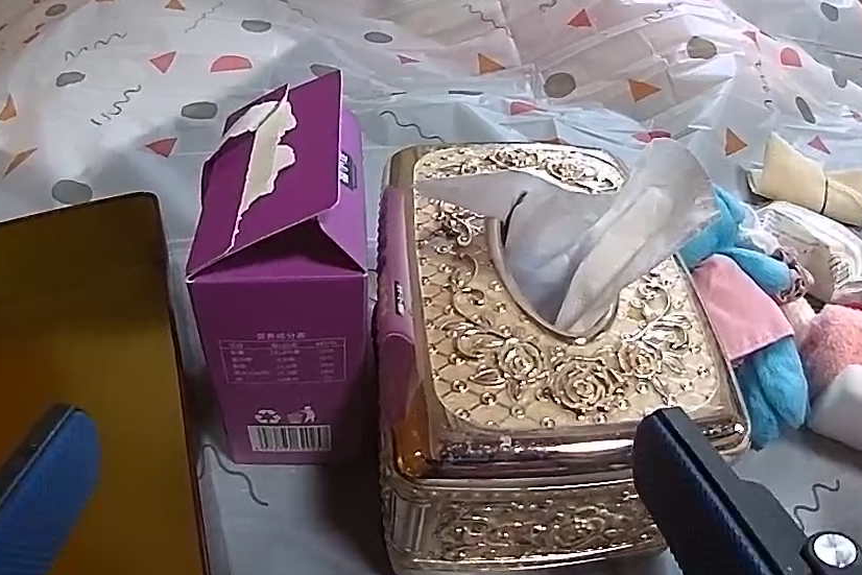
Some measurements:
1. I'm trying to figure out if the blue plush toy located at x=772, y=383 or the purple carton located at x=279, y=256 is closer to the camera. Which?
The purple carton.
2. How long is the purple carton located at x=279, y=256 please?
15.7 cm.
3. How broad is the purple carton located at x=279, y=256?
5.9 cm.
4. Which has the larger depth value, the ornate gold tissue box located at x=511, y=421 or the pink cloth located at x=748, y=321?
The pink cloth.
